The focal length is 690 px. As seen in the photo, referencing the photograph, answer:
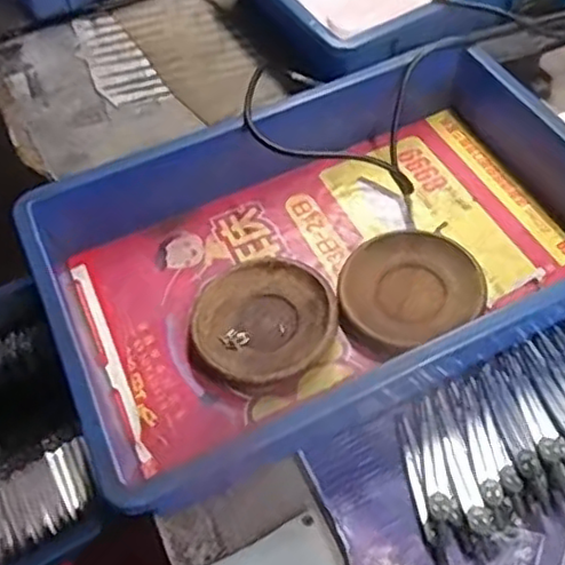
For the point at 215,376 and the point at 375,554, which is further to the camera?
the point at 215,376

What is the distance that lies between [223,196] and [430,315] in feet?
0.730

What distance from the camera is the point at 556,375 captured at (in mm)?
500

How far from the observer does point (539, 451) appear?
1.490ft

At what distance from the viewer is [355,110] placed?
64.3cm

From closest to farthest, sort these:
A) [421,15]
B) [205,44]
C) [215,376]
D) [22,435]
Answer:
[215,376]
[22,435]
[421,15]
[205,44]

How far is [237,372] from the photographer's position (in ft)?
1.693

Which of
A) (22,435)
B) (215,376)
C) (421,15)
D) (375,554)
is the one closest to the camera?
(375,554)

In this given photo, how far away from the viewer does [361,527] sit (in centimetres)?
46.0

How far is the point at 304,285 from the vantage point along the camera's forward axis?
1.863 ft

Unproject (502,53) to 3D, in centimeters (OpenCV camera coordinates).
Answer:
(20.9, -21.8, 65.1)

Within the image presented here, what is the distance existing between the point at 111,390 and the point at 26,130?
1.095ft

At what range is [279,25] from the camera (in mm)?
714

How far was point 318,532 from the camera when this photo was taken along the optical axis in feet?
1.498

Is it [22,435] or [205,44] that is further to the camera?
[205,44]

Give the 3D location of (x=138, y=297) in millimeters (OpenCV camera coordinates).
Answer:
(-119, 13, 582)

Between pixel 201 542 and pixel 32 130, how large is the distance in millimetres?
465

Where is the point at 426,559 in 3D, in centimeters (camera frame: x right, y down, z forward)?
(9.3, 18.0, 44.4)

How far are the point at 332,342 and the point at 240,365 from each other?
0.073 metres

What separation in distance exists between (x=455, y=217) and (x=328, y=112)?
0.151 meters

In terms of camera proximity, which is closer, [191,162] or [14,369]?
[191,162]

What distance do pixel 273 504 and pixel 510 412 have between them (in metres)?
0.180

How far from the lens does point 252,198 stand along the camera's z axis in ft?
2.098
